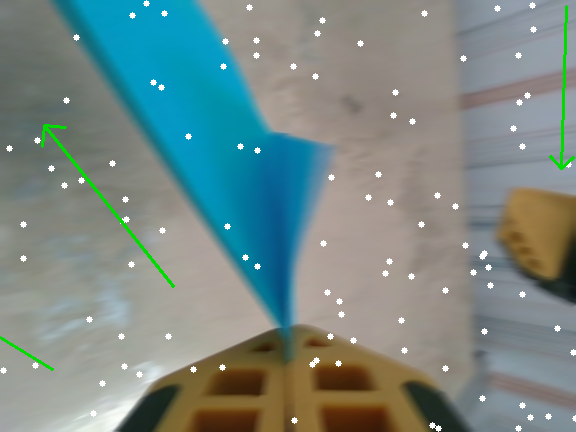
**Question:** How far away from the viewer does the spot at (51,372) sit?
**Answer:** 6.6 inches

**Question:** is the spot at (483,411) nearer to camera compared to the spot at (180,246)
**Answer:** No

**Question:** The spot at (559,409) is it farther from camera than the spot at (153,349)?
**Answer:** Yes

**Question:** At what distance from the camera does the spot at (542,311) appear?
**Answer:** 23.5 inches

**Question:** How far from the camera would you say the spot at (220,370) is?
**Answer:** 2.8 inches

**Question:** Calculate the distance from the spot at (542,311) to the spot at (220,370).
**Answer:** 27.7 inches

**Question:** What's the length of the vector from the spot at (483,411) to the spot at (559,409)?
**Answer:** 4.6 inches

